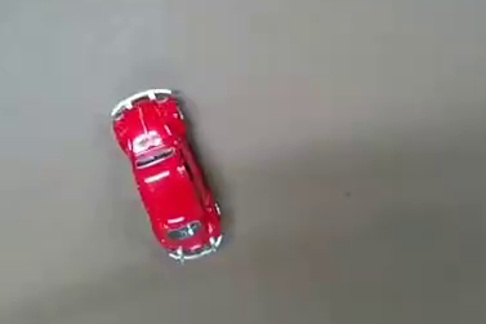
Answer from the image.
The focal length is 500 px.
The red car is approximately 4.1 centimetres in width.
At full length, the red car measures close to 11.8 centimetres.
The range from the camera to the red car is 32.3 centimetres.
